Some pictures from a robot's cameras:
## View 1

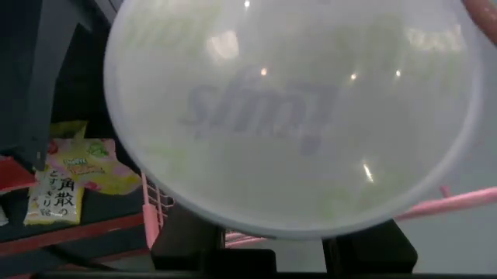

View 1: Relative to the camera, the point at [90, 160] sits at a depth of 506 mm.
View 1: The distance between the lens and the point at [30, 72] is 281 mm.
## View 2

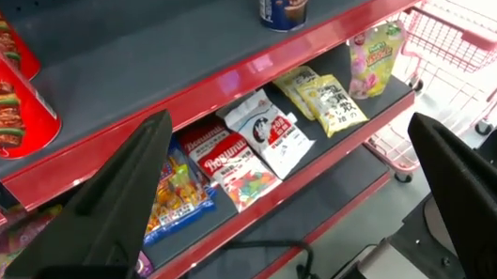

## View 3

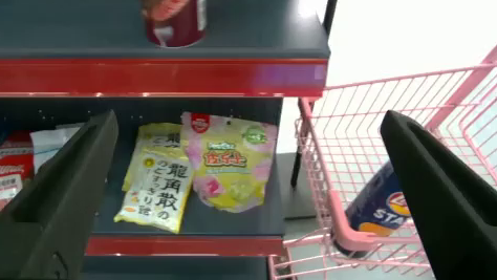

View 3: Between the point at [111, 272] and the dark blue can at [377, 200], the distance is 830 mm.
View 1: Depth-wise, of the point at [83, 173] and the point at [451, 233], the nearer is the point at [83, 173].
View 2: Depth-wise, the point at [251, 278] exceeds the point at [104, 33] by 547 mm.
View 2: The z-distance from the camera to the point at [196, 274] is 994 mm.
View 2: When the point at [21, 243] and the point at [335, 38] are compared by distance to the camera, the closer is the point at [335, 38].
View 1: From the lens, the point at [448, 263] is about 1039 mm away.
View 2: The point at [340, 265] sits 1064 mm from the camera.
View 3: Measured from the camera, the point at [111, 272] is 984 mm away.
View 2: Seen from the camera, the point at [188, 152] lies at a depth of 780 mm.
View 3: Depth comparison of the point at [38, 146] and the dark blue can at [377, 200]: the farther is the point at [38, 146].
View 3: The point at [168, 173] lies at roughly 727 mm from the camera.
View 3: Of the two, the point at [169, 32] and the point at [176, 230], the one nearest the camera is the point at [169, 32].
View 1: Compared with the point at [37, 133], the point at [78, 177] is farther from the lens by 281 mm.
